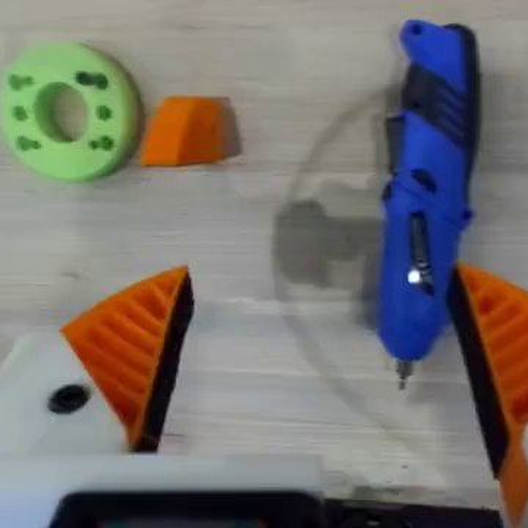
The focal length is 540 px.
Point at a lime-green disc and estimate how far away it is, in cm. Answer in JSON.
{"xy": [59, 66], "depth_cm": 33.9}
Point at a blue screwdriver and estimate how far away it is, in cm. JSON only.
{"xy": [433, 126], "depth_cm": 30.8}
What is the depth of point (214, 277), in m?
0.379
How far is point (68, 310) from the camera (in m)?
0.397
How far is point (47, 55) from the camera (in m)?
0.339
